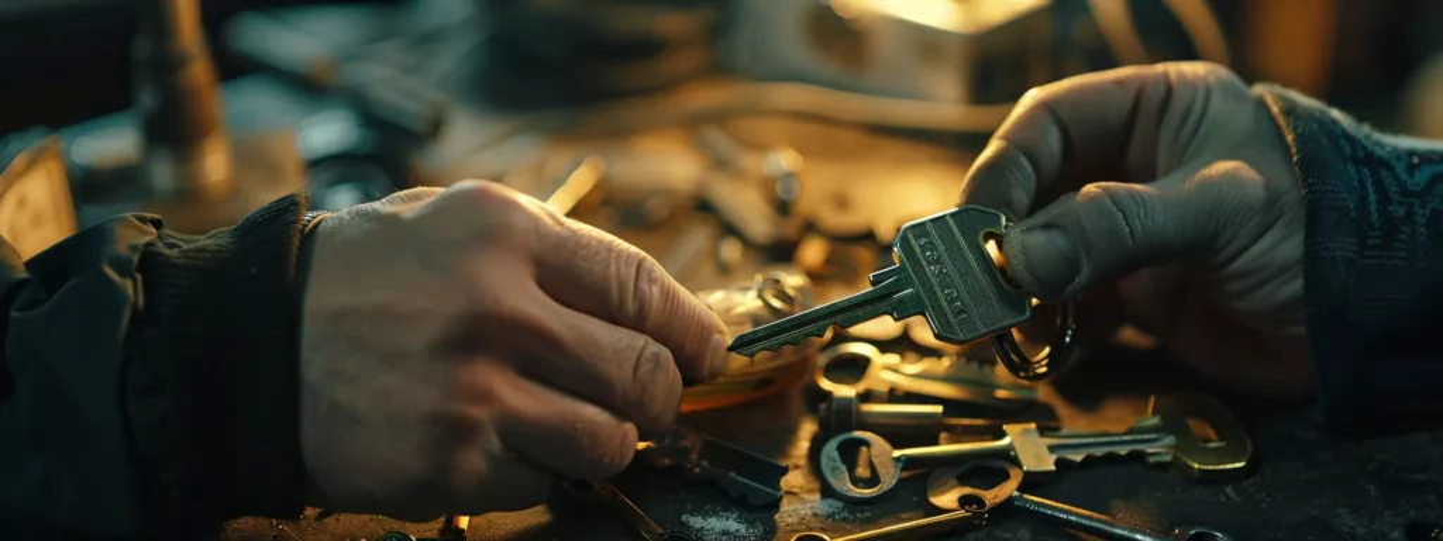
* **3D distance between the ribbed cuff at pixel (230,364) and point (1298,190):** 14.0 inches
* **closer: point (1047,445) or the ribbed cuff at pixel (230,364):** the ribbed cuff at pixel (230,364)
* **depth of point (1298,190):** 24.7 inches
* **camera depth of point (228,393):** 20.9 inches
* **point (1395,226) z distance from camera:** 24.2 inches
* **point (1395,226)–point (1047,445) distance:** 5.4 inches
